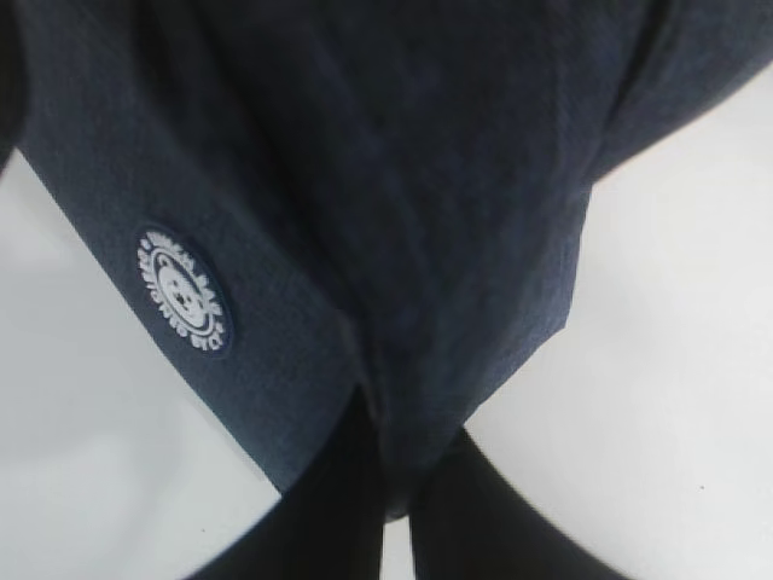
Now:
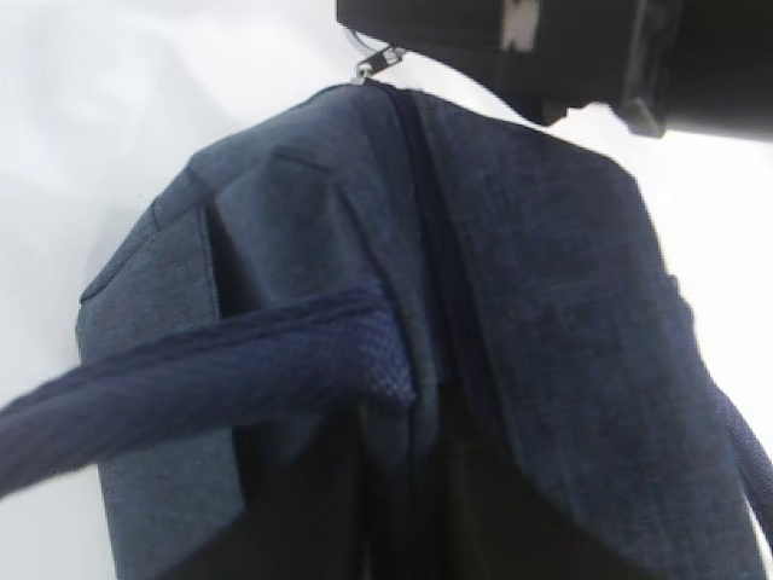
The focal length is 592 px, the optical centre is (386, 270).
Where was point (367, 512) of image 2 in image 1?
on the gripper
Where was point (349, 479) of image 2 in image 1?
on the gripper
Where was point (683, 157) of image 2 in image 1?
out of view
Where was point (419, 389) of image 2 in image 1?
moved
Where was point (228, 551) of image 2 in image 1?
on the gripper
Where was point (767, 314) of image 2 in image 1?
out of view
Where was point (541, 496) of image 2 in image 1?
on the gripper
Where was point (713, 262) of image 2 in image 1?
out of view
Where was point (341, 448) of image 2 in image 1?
on the gripper
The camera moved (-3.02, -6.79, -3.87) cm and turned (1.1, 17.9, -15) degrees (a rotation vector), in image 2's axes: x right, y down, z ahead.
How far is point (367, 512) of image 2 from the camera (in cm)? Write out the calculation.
In image 1: it moves with the camera, so can't triangulate
Estimated depth ≈ 9.2 cm
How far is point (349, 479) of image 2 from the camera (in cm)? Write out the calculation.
In image 1: it moves with the camera, so can't triangulate
Estimated depth ≈ 8.2 cm
